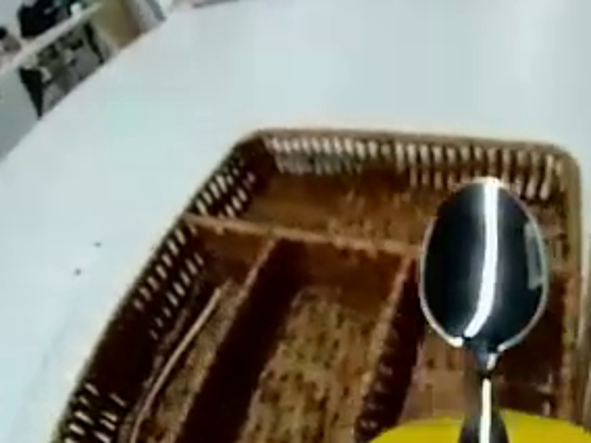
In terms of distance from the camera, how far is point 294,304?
0.267 meters

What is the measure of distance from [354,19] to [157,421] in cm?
59.8

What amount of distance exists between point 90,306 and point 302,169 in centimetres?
21.5

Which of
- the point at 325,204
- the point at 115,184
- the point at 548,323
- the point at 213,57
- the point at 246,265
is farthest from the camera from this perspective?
the point at 213,57

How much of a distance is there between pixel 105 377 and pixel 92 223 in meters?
0.231

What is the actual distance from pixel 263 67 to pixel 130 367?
434 millimetres

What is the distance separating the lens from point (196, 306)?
0.969 feet

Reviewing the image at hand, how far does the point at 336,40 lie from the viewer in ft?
1.894

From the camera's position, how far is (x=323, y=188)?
0.339 m

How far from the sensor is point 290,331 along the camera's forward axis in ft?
0.836

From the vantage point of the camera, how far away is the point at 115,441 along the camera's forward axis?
241mm

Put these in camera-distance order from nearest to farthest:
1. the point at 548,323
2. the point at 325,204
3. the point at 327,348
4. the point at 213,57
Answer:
1. the point at 548,323
2. the point at 327,348
3. the point at 325,204
4. the point at 213,57

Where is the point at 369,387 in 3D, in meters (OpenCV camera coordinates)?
(0.028, 0.070, 0.176)

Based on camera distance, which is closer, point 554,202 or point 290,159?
point 554,202

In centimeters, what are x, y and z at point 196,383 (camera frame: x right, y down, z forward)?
(-5.4, 7.6, 20.6)

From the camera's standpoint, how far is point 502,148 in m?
0.250

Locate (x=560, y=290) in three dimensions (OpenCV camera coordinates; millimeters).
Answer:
(125, 34, 182)

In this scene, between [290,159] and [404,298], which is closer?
[404,298]

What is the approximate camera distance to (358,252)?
234 mm

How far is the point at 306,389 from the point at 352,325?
0.045 m

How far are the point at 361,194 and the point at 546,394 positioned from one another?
0.192 meters

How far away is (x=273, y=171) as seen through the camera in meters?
0.365

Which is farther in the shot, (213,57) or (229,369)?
(213,57)
